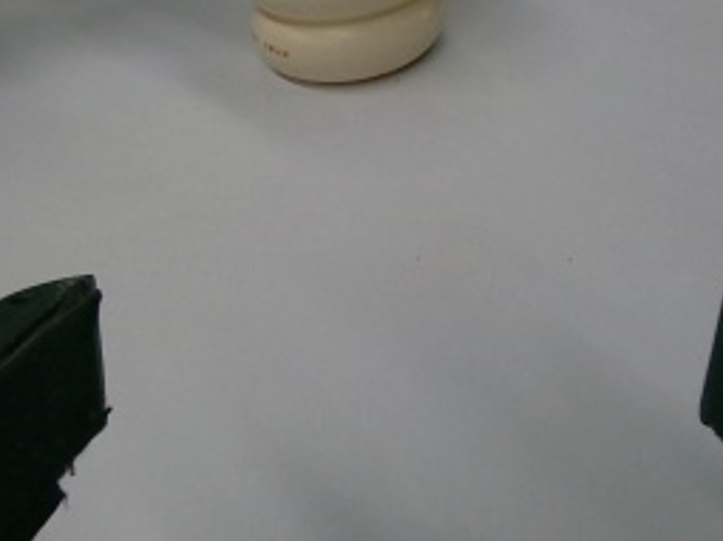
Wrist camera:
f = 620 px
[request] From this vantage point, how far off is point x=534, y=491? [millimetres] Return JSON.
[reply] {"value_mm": 162}
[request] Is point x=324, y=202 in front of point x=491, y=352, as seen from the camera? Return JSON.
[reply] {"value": false}
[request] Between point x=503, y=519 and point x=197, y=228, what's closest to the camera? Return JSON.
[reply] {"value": "point x=503, y=519"}
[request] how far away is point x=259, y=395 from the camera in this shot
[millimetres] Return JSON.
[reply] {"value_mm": 190}
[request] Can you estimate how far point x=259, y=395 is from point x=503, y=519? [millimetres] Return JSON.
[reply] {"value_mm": 79}
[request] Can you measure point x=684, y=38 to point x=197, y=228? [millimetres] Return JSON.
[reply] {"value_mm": 253}
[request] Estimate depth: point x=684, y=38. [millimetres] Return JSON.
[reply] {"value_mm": 304}
